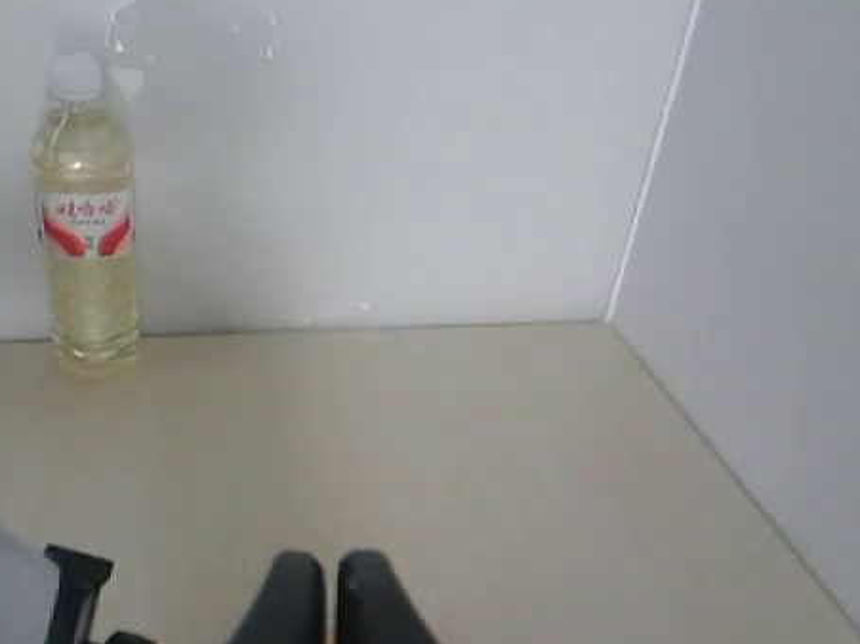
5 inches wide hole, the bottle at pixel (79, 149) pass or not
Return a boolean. true
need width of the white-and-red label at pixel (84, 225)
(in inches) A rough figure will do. 2 inches
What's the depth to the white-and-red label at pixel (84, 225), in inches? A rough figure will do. 23 inches
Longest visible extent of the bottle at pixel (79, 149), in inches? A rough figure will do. 9 inches
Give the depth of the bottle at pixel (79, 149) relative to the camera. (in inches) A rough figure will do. 23 inches
